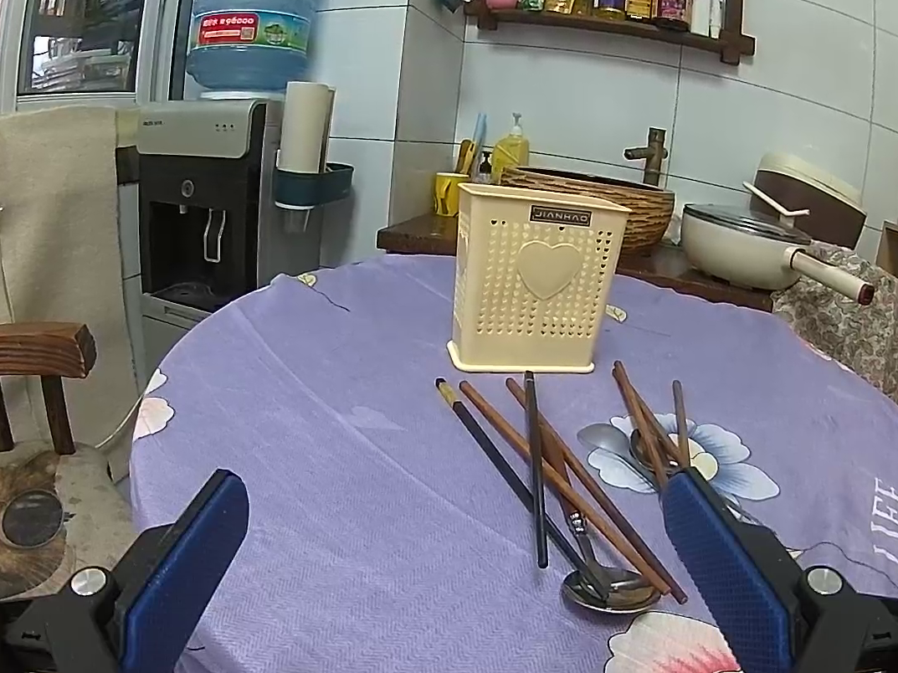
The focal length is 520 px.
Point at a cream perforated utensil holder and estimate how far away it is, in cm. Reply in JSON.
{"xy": [538, 257], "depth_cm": 41.7}
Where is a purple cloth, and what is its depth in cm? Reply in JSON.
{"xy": [385, 634], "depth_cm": 19.0}
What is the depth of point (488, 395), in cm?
40.8
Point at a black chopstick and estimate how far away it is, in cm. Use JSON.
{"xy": [445, 389], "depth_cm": 40.1}
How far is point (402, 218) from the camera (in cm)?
113.8
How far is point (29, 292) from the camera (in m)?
0.715
